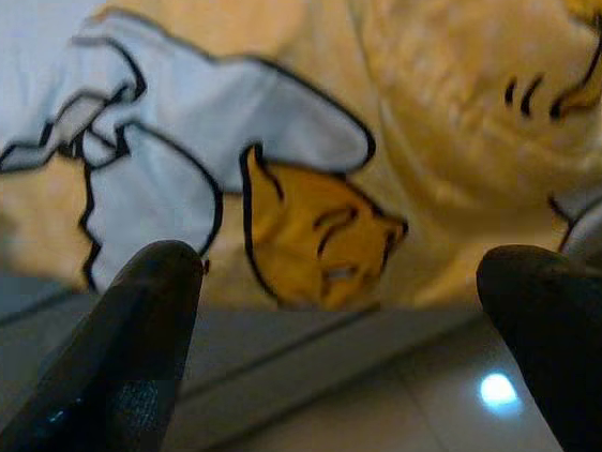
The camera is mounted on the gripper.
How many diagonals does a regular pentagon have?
A regular pentagon has five diagonals.
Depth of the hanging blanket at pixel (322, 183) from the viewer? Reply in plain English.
It's about 0.310 metres away.
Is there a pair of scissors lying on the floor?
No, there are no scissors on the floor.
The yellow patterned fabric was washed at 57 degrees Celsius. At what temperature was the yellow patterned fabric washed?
It was washed at 57 degrees Celsius.
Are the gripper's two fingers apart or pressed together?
Spread apart
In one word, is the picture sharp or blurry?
Blurry
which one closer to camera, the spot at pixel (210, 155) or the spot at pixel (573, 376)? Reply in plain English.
The spot at pixel (573, 376), it seems.
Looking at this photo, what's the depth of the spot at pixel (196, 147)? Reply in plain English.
Estimated at 0.286 metres.
